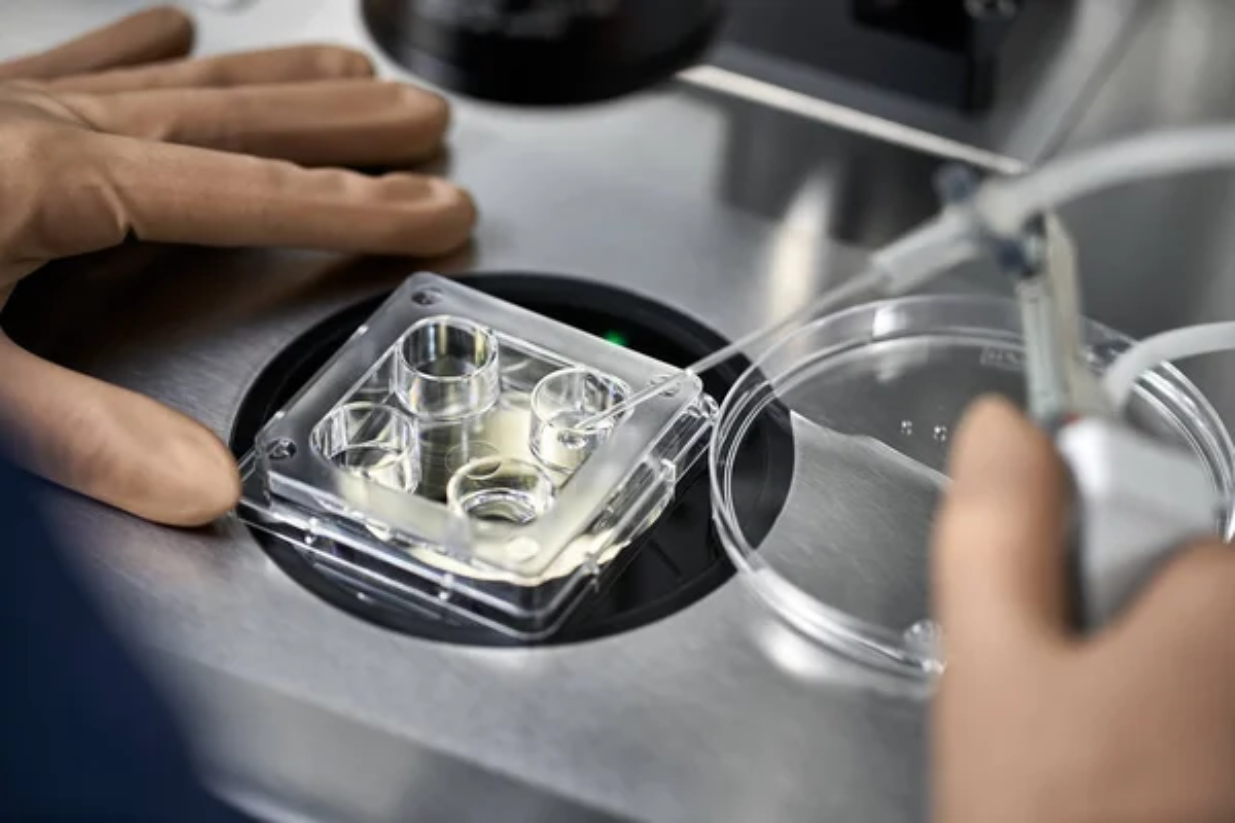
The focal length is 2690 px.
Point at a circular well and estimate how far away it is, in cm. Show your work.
Position in the image: (371, 445)
Edge pixels: (320, 422), (418, 466)
Size in the image = sqrt((418 - 320)**2 + (466 - 422)**2) = 107 px
Actual size ~ 2.0 cm
Depth = focal length * actual size / size in the image = 2690 * 2.0 / 107 = 50.3 cm
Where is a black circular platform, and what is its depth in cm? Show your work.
Position in the image: (651, 558)
Edge pixels: (235, 431), (787, 484)
Size in the image = sqrt((787 - 235)**2 + (484 - 431)**2) = 555 px
Actual size ~ 10.1 cm
Depth = focal length * actual size / size in the image = 2690 * 10.1 / 555 = 49.0 cm
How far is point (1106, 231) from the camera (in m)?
0.554
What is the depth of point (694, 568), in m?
0.473
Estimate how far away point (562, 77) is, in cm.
57.0
